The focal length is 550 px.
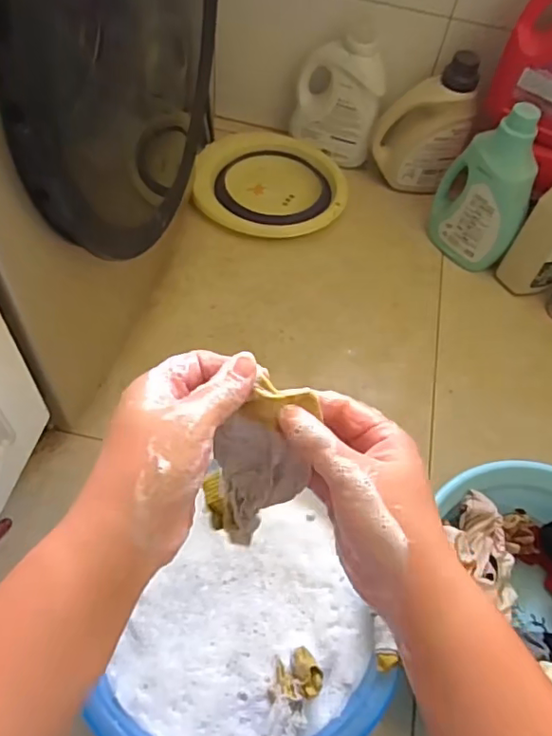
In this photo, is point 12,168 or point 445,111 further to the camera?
point 445,111

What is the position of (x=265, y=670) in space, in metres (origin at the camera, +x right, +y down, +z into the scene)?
(-0.012, 0.330, 0.605)

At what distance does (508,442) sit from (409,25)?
0.798 meters

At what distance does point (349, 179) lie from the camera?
45.59 inches

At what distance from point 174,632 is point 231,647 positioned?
66 mm

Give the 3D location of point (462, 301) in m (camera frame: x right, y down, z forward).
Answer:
(0.350, -0.125, 1.040)

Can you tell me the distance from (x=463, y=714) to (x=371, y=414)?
0.474ft

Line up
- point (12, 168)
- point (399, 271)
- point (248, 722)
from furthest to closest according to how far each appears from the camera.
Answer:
1. point (399, 271)
2. point (248, 722)
3. point (12, 168)

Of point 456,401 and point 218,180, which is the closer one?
point 456,401

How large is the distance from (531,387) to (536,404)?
0.033 m

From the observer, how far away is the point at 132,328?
901 millimetres

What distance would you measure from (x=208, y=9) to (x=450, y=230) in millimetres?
572

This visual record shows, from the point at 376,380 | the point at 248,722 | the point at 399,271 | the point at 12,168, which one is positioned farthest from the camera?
the point at 399,271

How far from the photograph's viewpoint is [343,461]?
278 millimetres

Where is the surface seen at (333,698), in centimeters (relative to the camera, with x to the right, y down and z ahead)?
(6.2, 35.8, 60.0)

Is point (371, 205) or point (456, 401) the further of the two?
point (371, 205)

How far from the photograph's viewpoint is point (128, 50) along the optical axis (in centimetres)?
76.1

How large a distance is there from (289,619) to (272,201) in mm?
810

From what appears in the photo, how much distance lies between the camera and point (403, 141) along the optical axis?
1.124 meters

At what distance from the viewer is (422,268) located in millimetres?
1067

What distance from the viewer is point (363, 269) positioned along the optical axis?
1.034 m

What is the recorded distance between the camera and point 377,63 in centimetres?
103.1

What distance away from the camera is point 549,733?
227mm
